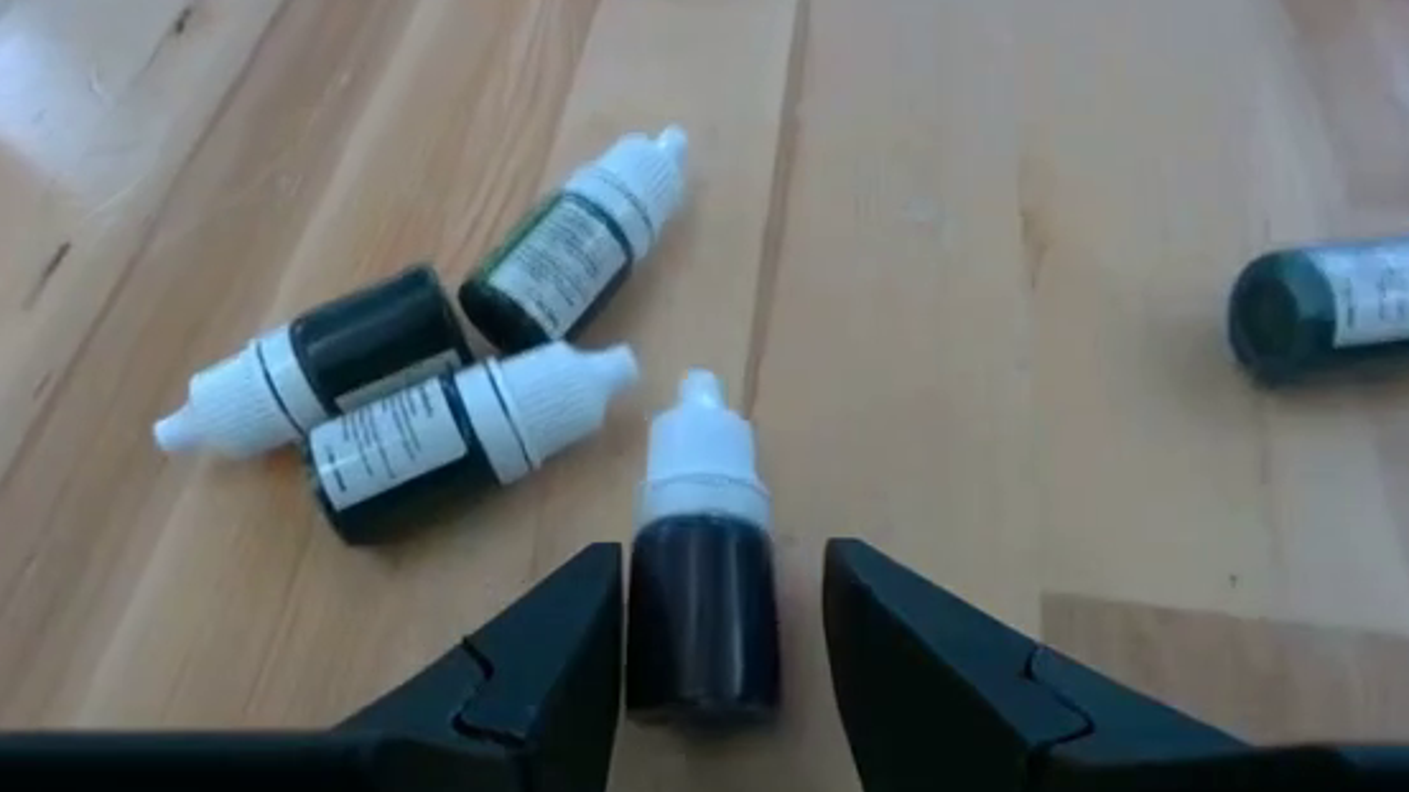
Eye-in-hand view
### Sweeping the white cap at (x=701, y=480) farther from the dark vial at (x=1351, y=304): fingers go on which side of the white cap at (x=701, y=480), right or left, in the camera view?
right

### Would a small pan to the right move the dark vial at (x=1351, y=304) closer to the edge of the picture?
no

